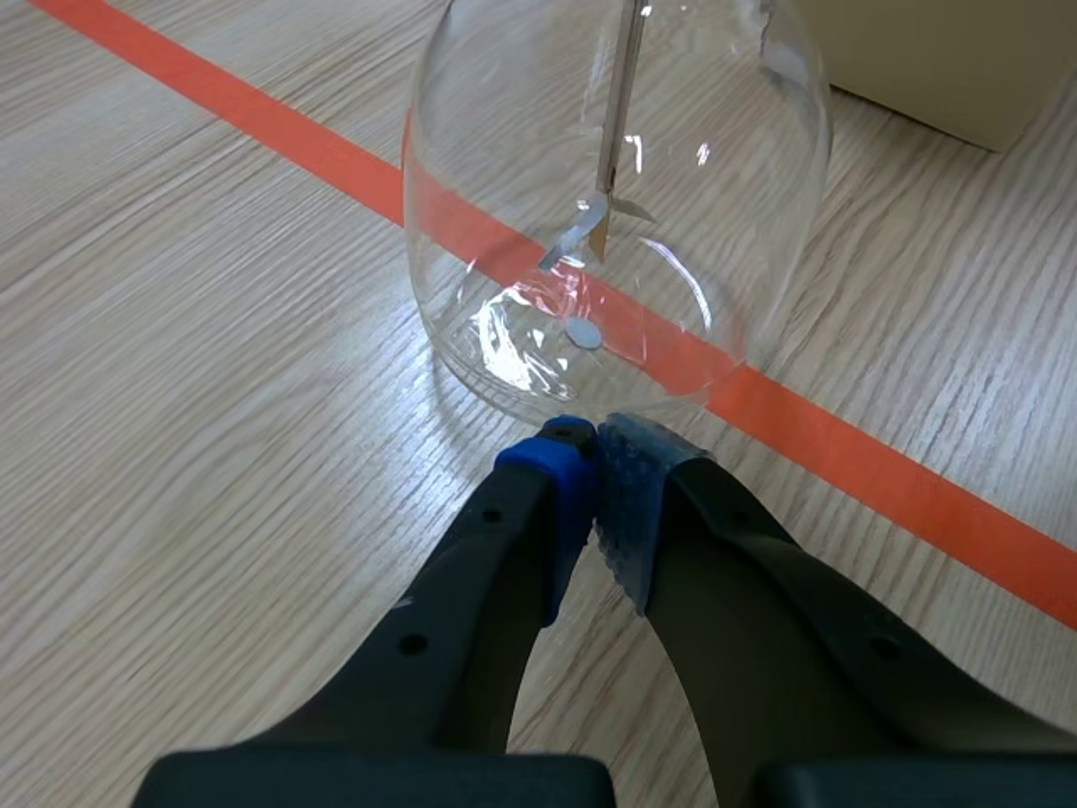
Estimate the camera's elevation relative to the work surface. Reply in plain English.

The lens's height over the work surface is 0.153 m.

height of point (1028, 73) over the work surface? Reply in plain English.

Relative to the work surface, the height of point (1028, 73) is 0.027 m.

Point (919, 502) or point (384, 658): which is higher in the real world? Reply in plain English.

Of point (919, 502) and point (384, 658), point (384, 658) is higher.

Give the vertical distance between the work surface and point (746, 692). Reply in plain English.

Measured up from the work surface, point (746, 692) is at 0.065 m.

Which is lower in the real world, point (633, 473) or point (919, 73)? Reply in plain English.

Of point (633, 473) and point (919, 73), point (919, 73) is lower.

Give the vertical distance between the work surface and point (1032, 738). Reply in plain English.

Measured up from the work surface, point (1032, 738) is at 0.094 m.

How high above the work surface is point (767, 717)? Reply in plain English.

Measured up from the work surface, point (767, 717) is at 0.069 m.

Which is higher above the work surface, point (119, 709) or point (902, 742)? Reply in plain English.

The one that's higher is point (902, 742).

